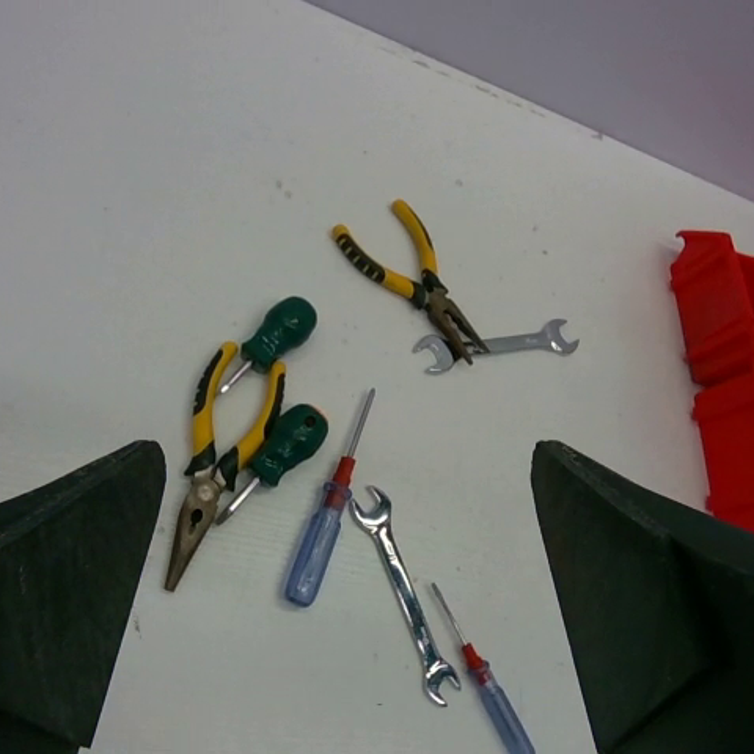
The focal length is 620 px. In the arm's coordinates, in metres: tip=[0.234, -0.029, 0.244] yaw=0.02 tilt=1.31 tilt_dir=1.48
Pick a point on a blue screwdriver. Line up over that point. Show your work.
Blue screwdriver: pixel (316, 542)
Going straight down, the gripper lands at: (201, 567)
Offset right in the picture ≈ 0.068 m
Offset up in the picture ≈ 0.018 m
Picture right, in the arm's axes = (cos(yaw), sin(yaw)) = (cos(0.02), sin(0.02)) = (1.000, 0.020)
Picture up, in the arm's axes = (-sin(yaw), cos(yaw)) = (-0.020, 1.000)
Move = offset right × picture right + offset up × picture up = 0.068 × (1.000, 0.020) + 0.018 × (-0.020, 1.000) = (0.068, 0.019) m
New position = tip + move = (0.234, -0.029) + (0.068, 0.019) = (0.302, -0.010) m
Distance to move = √(0.068² + 0.019²) = 0.071 m
Lined up already (within 0.02 m)? 0.071 ≥ 0.02, so no
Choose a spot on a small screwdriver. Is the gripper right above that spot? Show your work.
Small screwdriver: pixel (492, 707)
Going straight down, the gripper lands at: (201, 567)
Offset right in the picture ≈ 0.196 m
Offset up in the picture ≈ -0.082 m
Picture right, in the arm's axes = (cos(yaw), sin(yaw)) = (cos(0.02), sin(0.02)) = (1.000, 0.020)
Picture up, in the arm's axes = (-sin(yaw), cos(yaw)) = (-0.020, 1.000)
Move = offset right × picture right + offset up × picture up = 0.196 × (1.000, 0.020) + (-0.082) × (-0.020, 1.000) = (0.198, -0.078) m
New position = tip + move = (0.234, -0.029) + (0.198, -0.078) = (0.432, -0.107) m
Distance to move = √(0.198² + (-0.078)²) = 0.213 m
Lined up (within 0.02 m)? 0.213 ≥ 0.02, so no
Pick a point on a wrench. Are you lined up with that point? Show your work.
Wrench: pixel (500, 341)
Going straight down, the gripper lands at: (201, 567)
Offset right in the picture ≈ 0.231 m
Offset up in the picture ≈ 0.197 m
Picture right, in the arm's axes = (cos(yaw), sin(yaw)) = (cos(0.02), sin(0.02)) = (1.000, 0.020)
Picture up, in the arm's axes = (-sin(yaw), cos(yaw)) = (-0.020, 1.000)
Move = offset right × picture right + offset up × picture up = 0.231 × (1.000, 0.020) + 0.197 × (-0.020, 1.000) = (0.227, 0.202) m
New position = tip + move = (0.234, -0.029) + (0.227, 0.202) = (0.461, 0.173) m
Distance to move = √(0.227² + 0.202²) = 0.304 m
Lined up (within 0.02 m)? 0.304 ≥ 0.02, so no
